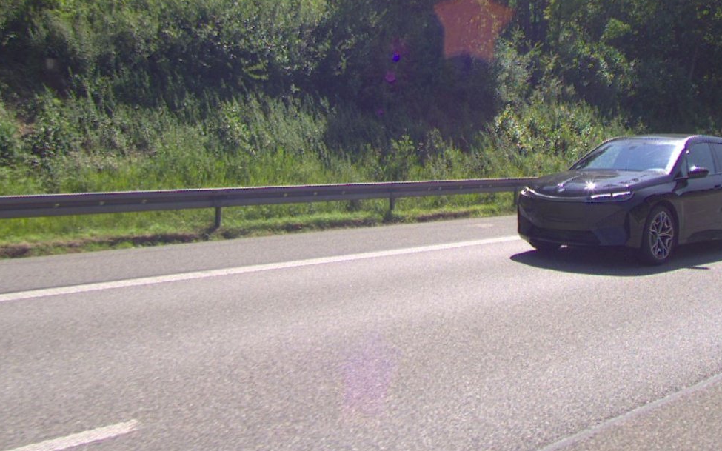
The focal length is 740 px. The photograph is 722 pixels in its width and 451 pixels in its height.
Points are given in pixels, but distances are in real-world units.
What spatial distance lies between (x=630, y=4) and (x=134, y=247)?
120 feet

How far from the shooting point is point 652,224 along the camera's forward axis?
951cm

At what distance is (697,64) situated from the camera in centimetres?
3787

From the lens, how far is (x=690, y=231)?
9.94 metres

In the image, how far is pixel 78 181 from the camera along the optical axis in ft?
47.8

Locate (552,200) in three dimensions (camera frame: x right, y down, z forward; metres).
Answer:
(2.64, -0.34, 10.15)

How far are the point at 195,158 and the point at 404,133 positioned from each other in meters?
7.10

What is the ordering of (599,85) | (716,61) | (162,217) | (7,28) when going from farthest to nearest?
(716,61), (599,85), (7,28), (162,217)

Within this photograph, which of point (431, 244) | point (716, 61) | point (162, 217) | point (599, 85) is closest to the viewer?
point (431, 244)

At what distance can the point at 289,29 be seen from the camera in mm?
21282

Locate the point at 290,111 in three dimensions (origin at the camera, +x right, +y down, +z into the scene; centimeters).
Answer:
(-195, -305, 2020)

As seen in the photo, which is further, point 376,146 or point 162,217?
point 376,146

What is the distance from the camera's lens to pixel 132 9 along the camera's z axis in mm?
19633

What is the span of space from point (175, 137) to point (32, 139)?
3.06 meters

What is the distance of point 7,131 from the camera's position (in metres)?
14.8

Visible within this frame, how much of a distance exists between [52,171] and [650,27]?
110 feet

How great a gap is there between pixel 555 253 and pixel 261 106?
37.6 ft

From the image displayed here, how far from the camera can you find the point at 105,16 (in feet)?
61.5

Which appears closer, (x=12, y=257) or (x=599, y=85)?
(x=12, y=257)

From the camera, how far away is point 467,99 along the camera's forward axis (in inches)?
1027

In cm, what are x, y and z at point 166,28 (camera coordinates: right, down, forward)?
(-526, -512, 1950)

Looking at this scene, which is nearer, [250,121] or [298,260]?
[298,260]

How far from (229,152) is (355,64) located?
6.98m
